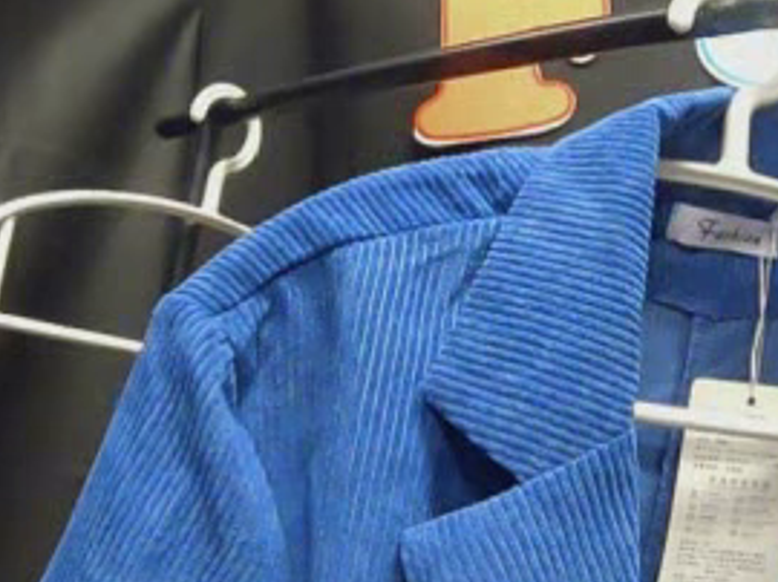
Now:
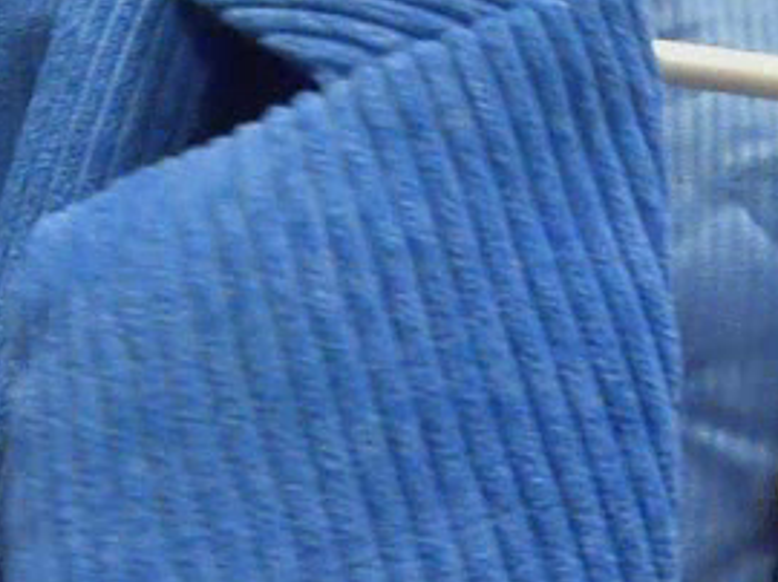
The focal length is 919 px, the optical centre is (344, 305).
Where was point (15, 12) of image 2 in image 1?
[304, 363]
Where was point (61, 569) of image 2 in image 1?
out of view
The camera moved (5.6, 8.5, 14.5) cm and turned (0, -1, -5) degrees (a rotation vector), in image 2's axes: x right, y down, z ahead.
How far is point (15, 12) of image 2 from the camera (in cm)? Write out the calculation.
Same point in image 1: (304, 363)
Lens distortion: too large to triangulate
Estimated depth ≈ 15.4 cm
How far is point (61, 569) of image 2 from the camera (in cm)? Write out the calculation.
Same point in image 1: out of view, so can't triangulate
Estimated depth ≈ 9.1 cm
